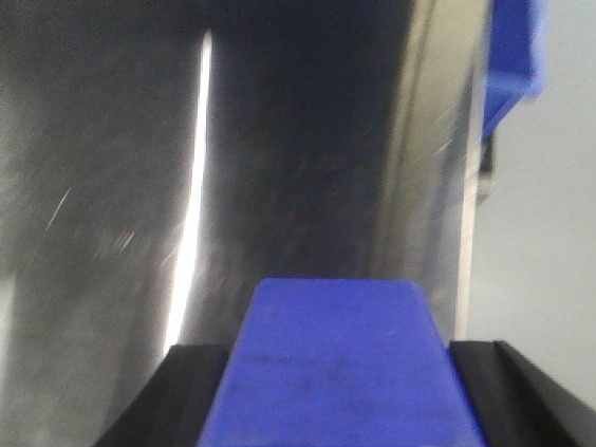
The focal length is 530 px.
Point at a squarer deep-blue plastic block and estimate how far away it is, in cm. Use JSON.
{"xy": [341, 409], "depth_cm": 8.4}
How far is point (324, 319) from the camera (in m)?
0.117
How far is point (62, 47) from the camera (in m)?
0.311
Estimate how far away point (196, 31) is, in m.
0.334
